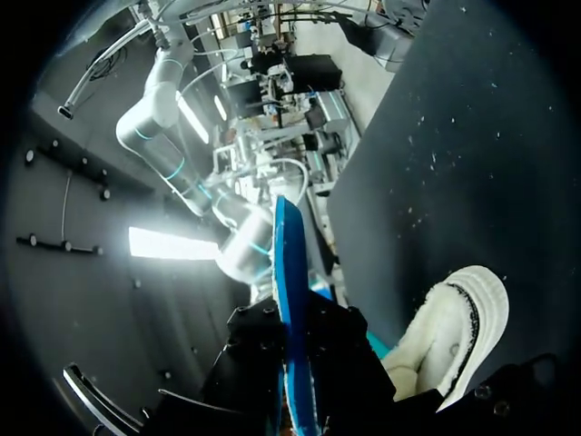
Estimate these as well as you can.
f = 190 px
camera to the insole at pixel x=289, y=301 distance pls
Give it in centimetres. The camera is 8.4 centimetres from the insole at pixel x=289, y=301.
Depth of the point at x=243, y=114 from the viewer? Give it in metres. I'd say 1.977 metres.
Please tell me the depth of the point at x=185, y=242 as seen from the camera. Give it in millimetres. The depth is 2420 millimetres.
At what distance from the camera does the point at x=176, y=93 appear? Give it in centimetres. Its depth is about 36.6 centimetres.
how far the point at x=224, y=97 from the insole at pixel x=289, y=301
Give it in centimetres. Straight line: 618.7 centimetres.
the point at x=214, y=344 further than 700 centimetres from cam no
